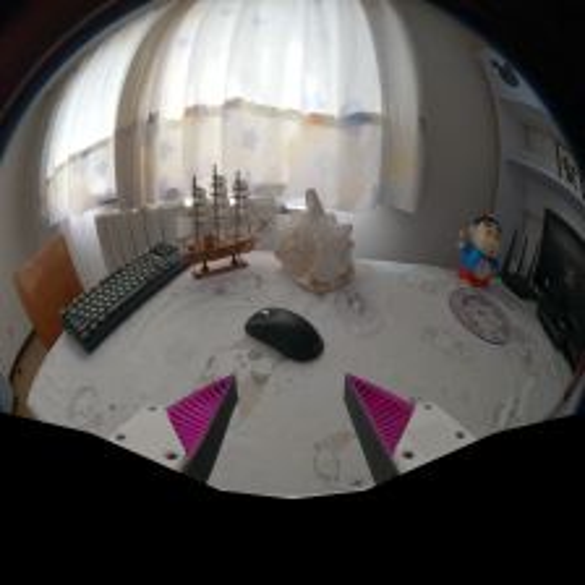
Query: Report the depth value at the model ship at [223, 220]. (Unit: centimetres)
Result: The depth is 44.1 centimetres.
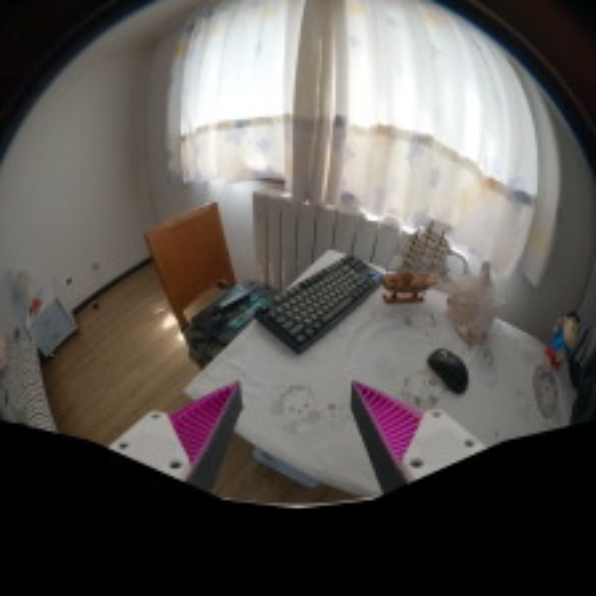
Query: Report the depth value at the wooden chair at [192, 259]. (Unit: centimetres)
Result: The depth is 83.5 centimetres.
